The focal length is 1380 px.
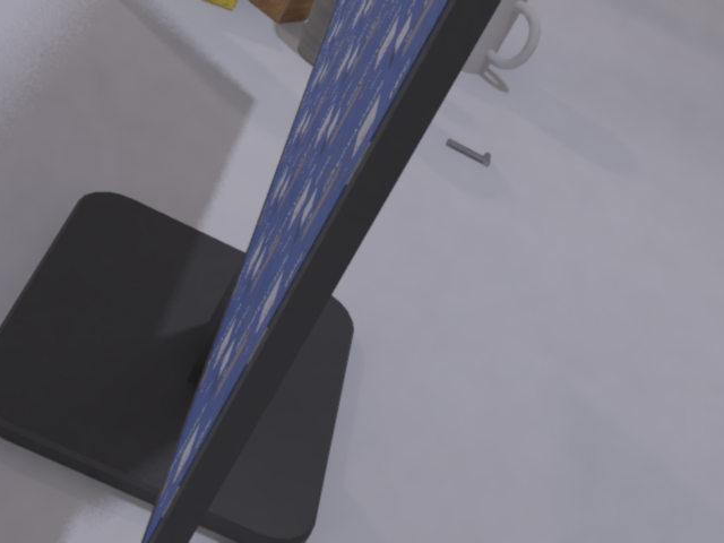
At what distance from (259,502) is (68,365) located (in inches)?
4.33

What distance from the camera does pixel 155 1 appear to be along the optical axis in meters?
1.033

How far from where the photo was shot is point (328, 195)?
333 mm

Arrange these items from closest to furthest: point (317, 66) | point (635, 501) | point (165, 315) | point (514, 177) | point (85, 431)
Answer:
point (85, 431) < point (317, 66) < point (165, 315) < point (635, 501) < point (514, 177)

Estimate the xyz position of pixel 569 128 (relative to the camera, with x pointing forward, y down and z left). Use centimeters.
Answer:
(122.8, -12.8, -18.5)

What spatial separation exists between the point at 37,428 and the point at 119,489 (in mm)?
44

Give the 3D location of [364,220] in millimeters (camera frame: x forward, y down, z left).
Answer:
(303, -11, -1)

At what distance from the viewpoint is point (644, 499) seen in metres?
0.801

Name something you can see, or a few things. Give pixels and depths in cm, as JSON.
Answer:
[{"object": "hex key", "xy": [470, 152], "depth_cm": 107.2}, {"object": "monitor", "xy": [163, 279], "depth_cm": 73.5}]

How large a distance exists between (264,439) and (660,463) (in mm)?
291

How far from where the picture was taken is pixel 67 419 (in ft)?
2.020

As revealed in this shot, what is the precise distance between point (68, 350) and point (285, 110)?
37.9 centimetres

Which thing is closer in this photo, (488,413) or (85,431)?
(85,431)

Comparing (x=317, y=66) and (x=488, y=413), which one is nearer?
(x=317, y=66)

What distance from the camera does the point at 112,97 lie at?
887 mm

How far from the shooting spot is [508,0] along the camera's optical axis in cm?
118.1

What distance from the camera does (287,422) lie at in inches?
27.04

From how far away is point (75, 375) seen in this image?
2.105ft
